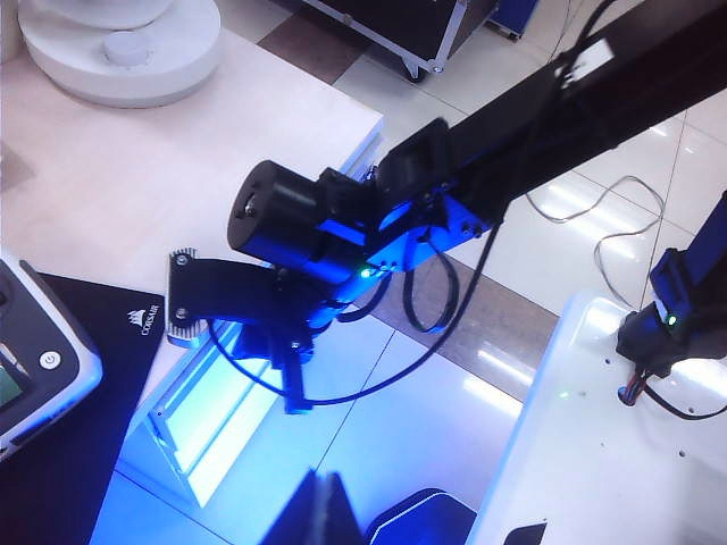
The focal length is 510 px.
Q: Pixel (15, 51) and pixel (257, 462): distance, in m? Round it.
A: ~0.86 meters.
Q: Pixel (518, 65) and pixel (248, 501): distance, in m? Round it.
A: ~1.84 meters.
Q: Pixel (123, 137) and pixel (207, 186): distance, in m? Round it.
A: ~0.11 meters.
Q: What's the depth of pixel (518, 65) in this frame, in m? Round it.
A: ~2.07 meters.
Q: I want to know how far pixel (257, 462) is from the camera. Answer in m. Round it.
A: ~1.11 meters.
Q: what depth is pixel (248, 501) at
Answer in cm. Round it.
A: ~107 centimeters.
